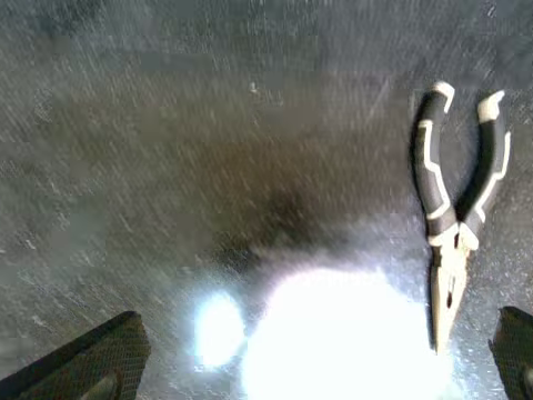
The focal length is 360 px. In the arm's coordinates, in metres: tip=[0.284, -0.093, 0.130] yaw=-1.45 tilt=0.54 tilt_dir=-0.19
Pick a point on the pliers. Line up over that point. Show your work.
Pliers: at (455, 227)
Spot straight below the gripper: (288, 268)
Error right in the picture ≈ 0.100 m
Error up in the picture ≈ 0.026 m
Picture right, in the arm's axes = (cos(yaw), sin(yaw)) = (cos(-1.45), sin(-1.45)) = (0.121, -0.993)
Picture up, in the arm's axes = (-sin(yaw), cos(yaw)) = (0.993, 0.121)
Move = error right × picture right + error up × picture up = 0.100 × (0.121, -0.993) + 0.026 × (0.993, 0.121) = (0.038, -0.096) m
New position = tip + move = (0.284, -0.093) + (0.038, -0.096) = (0.322, -0.189) m
Distance to move = √(0.038² + (-0.096)²) = 0.103 m
Lined up before the move (within 0.02 m)? 0.103 ≥ 0.02, so no
